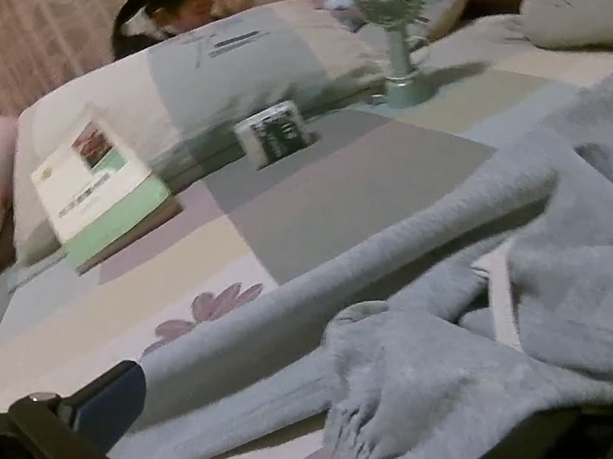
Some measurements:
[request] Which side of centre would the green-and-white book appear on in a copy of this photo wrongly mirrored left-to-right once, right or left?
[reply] right
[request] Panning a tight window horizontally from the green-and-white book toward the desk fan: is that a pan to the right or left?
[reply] right
